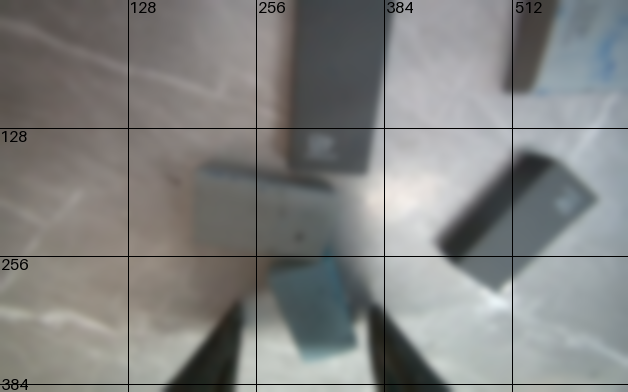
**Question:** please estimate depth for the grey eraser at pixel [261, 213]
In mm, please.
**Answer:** 70 mm

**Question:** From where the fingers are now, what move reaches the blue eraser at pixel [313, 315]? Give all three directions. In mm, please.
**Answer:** Right 2 mm, then up 9 mm, then back 6 mm

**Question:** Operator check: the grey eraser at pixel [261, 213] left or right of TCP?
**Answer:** Left

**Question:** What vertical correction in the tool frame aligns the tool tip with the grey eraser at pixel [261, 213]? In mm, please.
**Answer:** Up 51 mm

